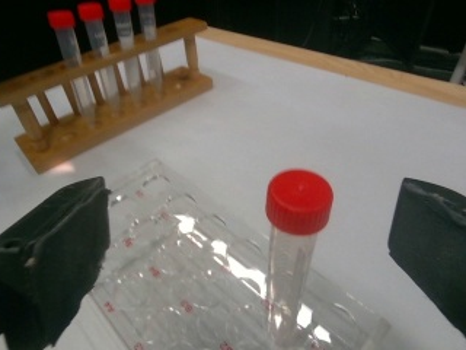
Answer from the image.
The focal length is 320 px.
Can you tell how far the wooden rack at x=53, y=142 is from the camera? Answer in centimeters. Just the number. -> 34.0
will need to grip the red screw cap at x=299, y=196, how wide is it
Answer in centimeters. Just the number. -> 2.0
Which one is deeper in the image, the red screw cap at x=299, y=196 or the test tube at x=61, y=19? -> test tube
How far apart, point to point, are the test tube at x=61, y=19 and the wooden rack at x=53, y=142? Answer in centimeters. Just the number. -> 12.5
